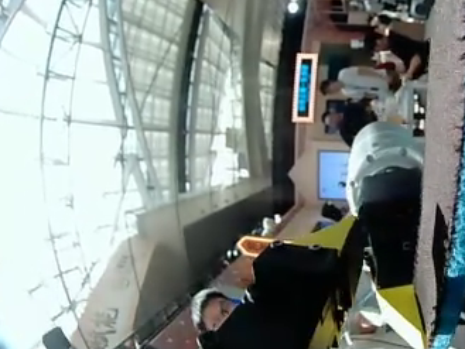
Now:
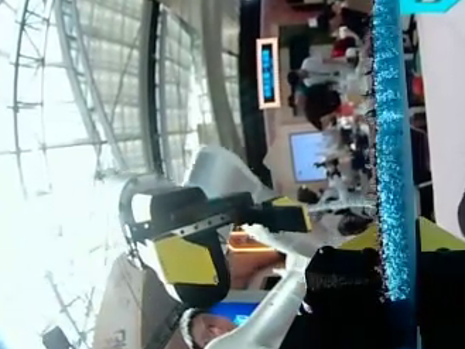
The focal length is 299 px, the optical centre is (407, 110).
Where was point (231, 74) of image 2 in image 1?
[266, 84]
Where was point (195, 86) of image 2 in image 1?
[229, 91]
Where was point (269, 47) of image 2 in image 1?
[308, 62]
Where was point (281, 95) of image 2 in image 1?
[316, 111]
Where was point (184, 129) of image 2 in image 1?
[213, 130]
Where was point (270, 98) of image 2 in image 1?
[304, 112]
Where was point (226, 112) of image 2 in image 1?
[258, 120]
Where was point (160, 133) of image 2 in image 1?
[188, 130]
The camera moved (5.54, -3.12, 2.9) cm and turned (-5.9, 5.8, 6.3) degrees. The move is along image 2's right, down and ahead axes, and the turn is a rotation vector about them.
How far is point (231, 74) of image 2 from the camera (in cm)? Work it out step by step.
In image 1: (266, 84)
Lens distortion: too large to triangulate
Depth by eye ≈ 539.2 cm
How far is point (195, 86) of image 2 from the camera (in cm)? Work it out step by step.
In image 1: (229, 91)
Lens distortion: too large to triangulate
Depth by eye ≈ 513.6 cm
